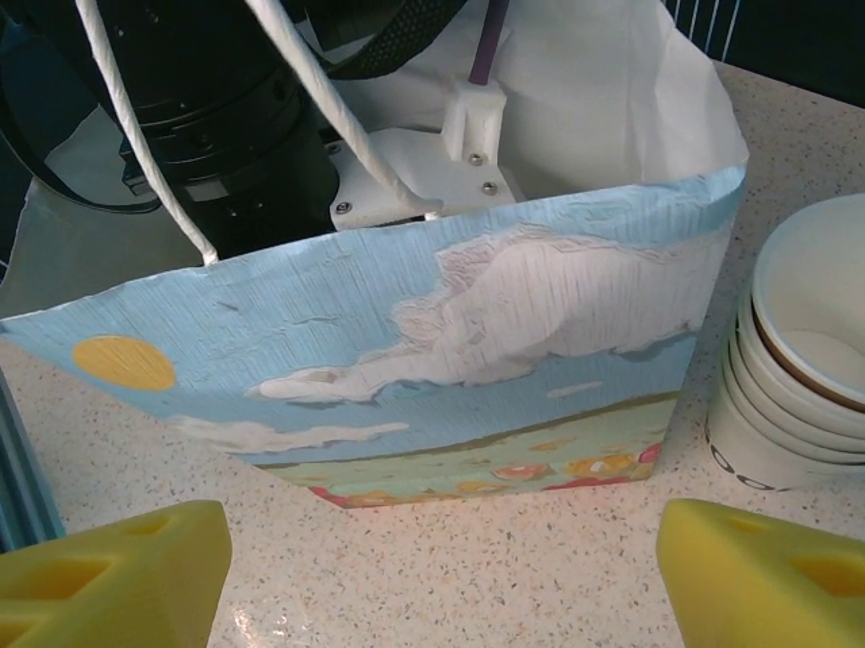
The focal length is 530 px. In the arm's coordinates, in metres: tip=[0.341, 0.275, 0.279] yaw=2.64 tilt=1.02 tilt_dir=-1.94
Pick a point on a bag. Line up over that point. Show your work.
Bag: pixel (496, 350)
Where the gripper would land: (540, 609)
Error right in the image: about 0.007 m, ignoring height (the point only appears left of the landing spot because of the viewpoint)
Error up in the image: about 0.063 m
Image right, in the arm's axes = (cos(yaw), sin(yaw)) = (cos(2.64), sin(2.64)) = (-0.877, 0.481)
Image up, in the arm's axes = (-sin(yaw), cos(yaw)) = (-0.481, -0.877)
Move = error right * image right + error up * image up = 0.007 * (-0.877, 0.481) + 0.063 * (-0.481, -0.877) = (-0.036, -0.052) m
Goal = tip + move = (0.341, 0.275) + (-0.036, -0.052) = (0.305, 0.223) m
Distance to move = sqrt((-0.036)^2 + (-0.052)^2) = 0.063 m
Lined up before the move (within 0.02 m)? 0.063 >= 0.02, so no
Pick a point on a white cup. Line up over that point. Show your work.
White cup: pixel (785, 390)
Where the gripper would land: (540, 609)
Error right in the image: about 0.106 m
Error up in the image: about 0.060 m
Image right, in the arm's axes = (cos(yaw), sin(yaw)) = (cos(2.64), sin(2.64)) = (-0.877, 0.481)
Image up, in the arm's axes = (-sin(yaw), cos(yaw)) = (-0.481, -0.877)
Move = error right * image right + error up * image up = 0.106 * (-0.877, 0.481) + 0.060 * (-0.481, -0.877) = (-0.122, -0.002) m
Goal = tip + move = (0.341, 0.275) + (-0.122, -0.002) = (0.219, 0.273) m
Distance to move = sqrt((-0.122)^2 + (-0.002)^2) = 0.122 m
Lined up before the move (within 0.02 m)? 0.122 >= 0.02, so no
